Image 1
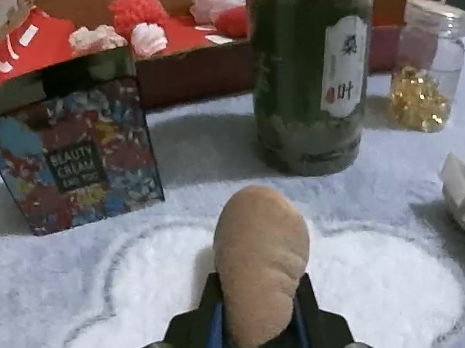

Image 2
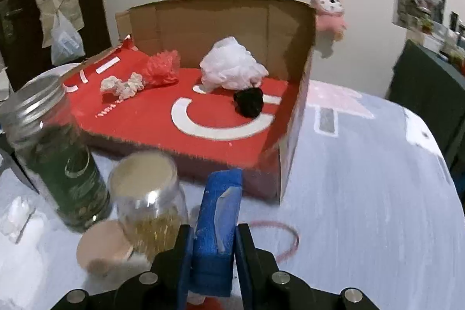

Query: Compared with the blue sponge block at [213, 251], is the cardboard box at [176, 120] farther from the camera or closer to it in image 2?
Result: Farther.
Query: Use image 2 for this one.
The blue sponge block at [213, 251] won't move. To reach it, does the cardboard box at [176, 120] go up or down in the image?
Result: Down.
